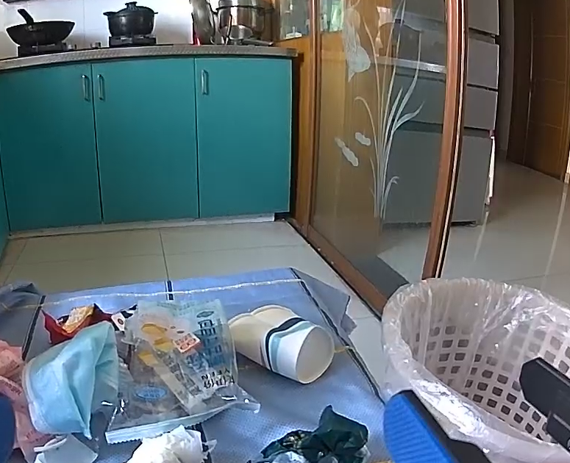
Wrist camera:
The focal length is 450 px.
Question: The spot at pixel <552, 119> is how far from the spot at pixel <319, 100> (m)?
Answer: 3.5 m

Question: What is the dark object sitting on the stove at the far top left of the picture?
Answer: It is a black wok-like pan.

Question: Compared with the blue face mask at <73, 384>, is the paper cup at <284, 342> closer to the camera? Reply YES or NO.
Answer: NO

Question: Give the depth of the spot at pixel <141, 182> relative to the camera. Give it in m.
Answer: 1.8 m

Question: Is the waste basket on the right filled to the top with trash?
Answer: No, the basket looks empty apart from its clear plastic liner.

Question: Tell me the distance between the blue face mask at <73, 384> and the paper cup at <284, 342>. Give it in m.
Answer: 0.2 m

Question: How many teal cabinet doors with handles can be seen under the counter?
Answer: There are three teal cabinet doors with handles.

